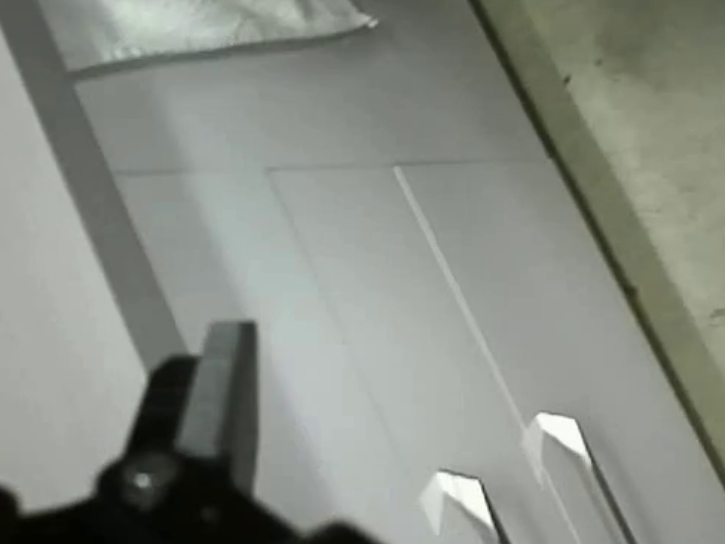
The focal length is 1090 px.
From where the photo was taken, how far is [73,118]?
1.942 feet

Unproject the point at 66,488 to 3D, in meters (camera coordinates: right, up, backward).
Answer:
(-0.164, -0.119, -0.603)

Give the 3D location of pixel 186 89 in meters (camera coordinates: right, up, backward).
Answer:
(-0.148, 0.153, -0.906)

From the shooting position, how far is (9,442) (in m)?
0.625

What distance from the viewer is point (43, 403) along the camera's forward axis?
23.84 inches

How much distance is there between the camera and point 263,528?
107 mm

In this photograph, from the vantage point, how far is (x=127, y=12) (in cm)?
85.4

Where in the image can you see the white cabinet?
(489, 251)

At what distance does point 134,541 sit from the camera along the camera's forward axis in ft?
0.351

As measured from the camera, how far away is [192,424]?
129 mm

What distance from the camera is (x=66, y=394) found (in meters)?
0.594

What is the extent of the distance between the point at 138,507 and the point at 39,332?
513 mm
